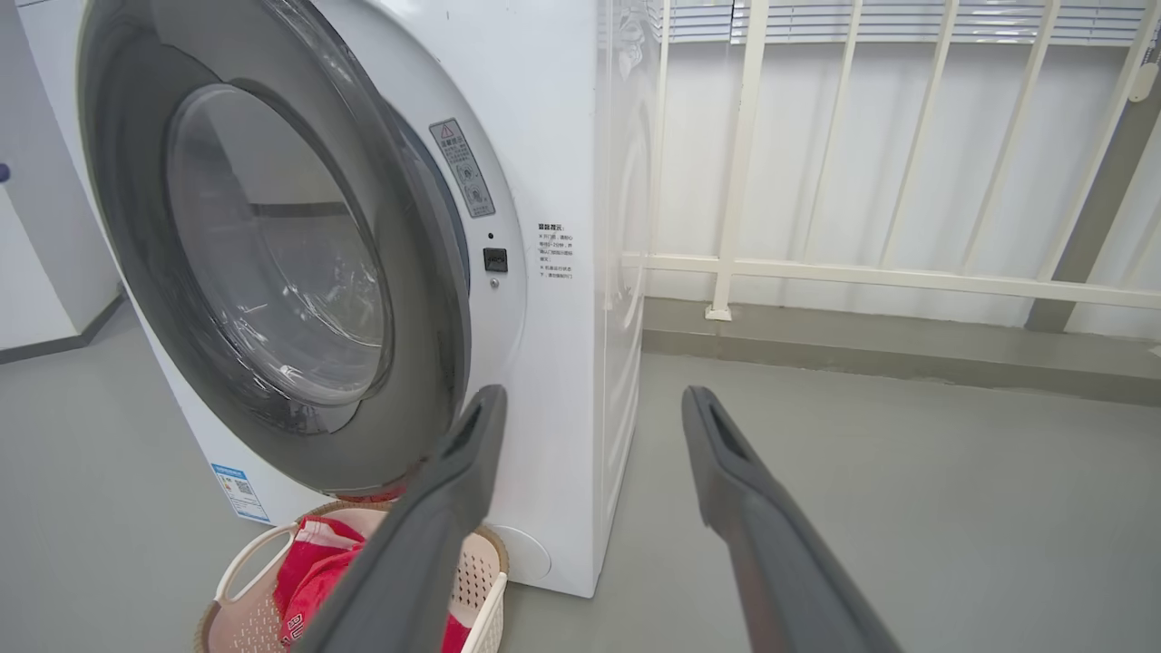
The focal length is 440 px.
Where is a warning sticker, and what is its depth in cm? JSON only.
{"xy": [445, 130], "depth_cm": 37.0}
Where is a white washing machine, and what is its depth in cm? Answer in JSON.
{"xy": [304, 277], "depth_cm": 50.7}
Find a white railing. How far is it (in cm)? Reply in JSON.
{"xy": [723, 266], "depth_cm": 115.7}
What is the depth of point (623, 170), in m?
0.44
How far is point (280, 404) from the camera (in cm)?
49.0
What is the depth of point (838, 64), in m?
1.00
